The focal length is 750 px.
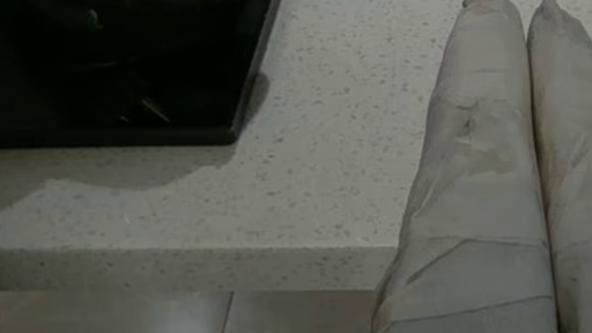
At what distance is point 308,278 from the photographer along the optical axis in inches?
14.32

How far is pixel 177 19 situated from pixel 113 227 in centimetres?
11.9

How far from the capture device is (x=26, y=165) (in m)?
0.421

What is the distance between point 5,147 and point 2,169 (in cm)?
1.5

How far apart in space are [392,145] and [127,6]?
6.21 inches

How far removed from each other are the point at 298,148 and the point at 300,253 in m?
0.060

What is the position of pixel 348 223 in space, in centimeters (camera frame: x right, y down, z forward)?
(2.6, 2.6, 35.4)

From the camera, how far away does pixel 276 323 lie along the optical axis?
125.7cm

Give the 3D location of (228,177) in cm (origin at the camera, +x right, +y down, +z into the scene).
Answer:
(-3.1, 0.5, 38.7)

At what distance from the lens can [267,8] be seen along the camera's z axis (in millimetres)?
449

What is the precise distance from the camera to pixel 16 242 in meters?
0.392

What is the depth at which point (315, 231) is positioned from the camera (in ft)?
1.166

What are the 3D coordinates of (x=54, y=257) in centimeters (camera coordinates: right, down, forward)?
(-10.9, 4.1, 38.9)

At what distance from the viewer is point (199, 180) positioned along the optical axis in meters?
0.390

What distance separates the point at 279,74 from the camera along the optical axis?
0.427 m

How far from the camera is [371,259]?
0.348 m
